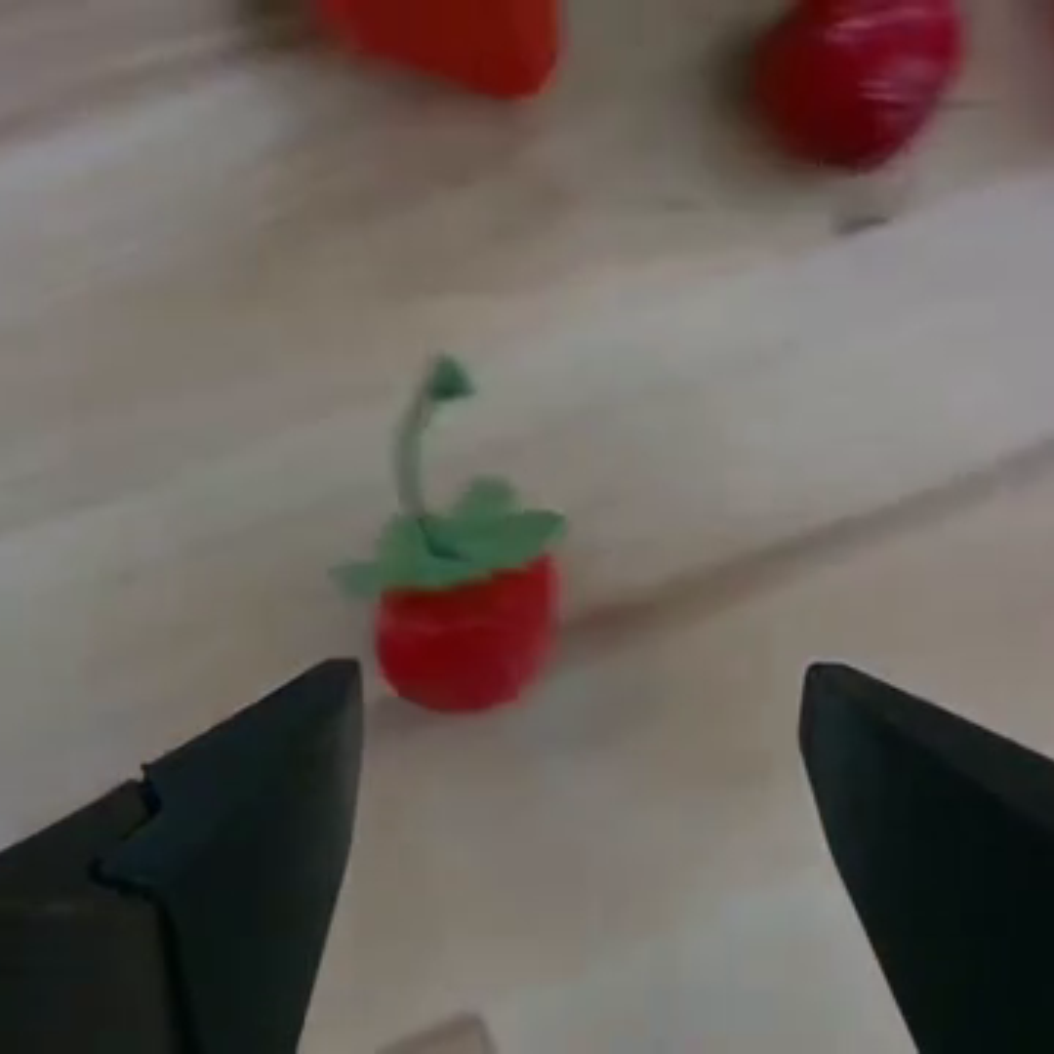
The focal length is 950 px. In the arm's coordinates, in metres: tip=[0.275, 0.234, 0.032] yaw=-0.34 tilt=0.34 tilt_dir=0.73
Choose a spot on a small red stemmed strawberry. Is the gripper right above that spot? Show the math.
Small red stemmed strawberry: at (466, 622)
Going straight down, the gripper lands at: (540, 660)
Offset right in the image: about -0.014 m
Offset up in the image: about 0.009 m
Image right, in the arm's axes = (cos(yaw), sin(yaw)) = (cos(-0.34), sin(-0.34)) = (0.943, -0.333)
Image up, in the arm's axes = (-sin(yaw), cos(yaw)) = (0.333, 0.943)
Move = offset right * image right + offset up * image up = -0.014 * (0.943, -0.333) + 0.009 * (0.333, 0.943) = (-0.010, 0.013) m
Goal = tip + move = (0.275, 0.234) + (-0.010, 0.013) = (0.265, 0.247) m
Distance to move = sqrt((-0.010)^2 + 0.013^2) = 0.016 m
Lined up (within 0.02 m)? 0.016 < 0.02, so yes
